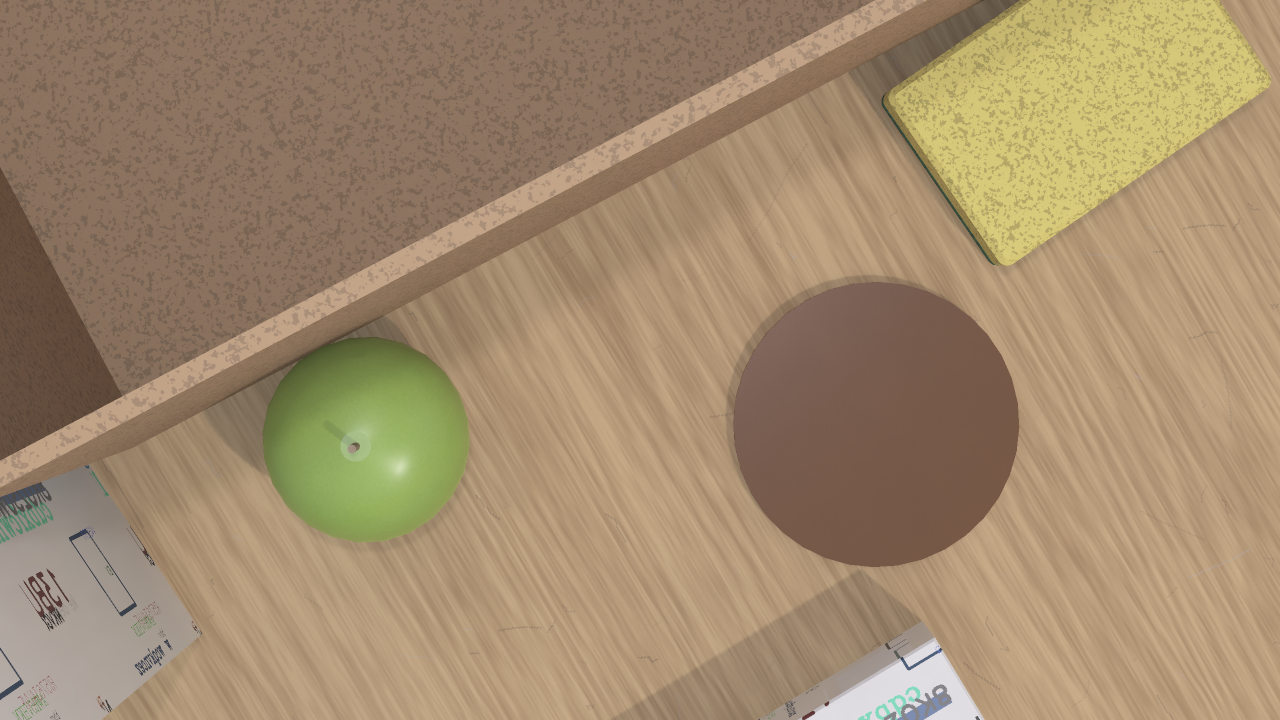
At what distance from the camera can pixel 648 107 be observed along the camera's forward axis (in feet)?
2.593

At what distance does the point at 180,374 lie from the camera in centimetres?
57.7

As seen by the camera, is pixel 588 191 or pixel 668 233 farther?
pixel 668 233

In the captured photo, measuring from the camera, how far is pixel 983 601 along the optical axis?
2.623 feet

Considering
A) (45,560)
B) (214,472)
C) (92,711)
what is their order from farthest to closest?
(214,472) > (45,560) > (92,711)

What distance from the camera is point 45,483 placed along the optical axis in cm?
73.7

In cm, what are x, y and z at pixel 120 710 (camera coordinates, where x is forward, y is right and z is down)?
(80.1, -16.7, 11.3)

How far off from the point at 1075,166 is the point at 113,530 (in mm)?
319

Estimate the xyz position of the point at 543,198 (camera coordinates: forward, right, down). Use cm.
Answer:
(57.5, -2.2, -3.7)

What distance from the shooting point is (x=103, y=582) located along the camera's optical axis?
0.730 meters

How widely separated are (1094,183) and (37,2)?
33.7 cm

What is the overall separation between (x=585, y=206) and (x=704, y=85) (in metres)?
0.062

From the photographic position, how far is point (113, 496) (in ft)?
2.620

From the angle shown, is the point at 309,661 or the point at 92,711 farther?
the point at 309,661

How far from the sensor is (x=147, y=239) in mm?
792

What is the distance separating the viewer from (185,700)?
0.801 meters

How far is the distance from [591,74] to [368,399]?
13.1cm
